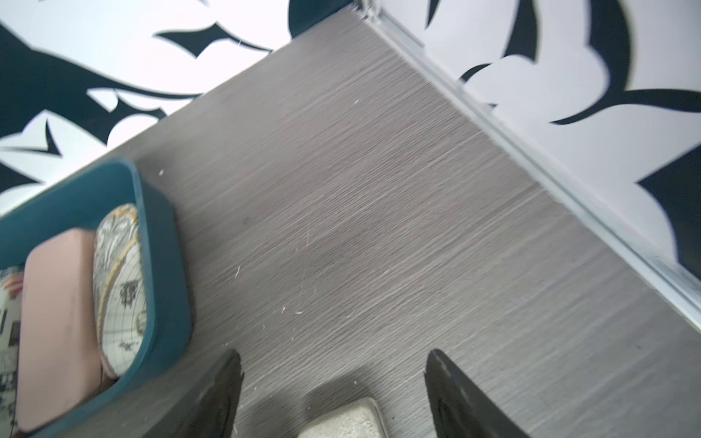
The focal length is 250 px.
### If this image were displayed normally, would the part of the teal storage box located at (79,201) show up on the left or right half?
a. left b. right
a.

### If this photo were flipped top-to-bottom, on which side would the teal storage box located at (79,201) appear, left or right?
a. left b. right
a.

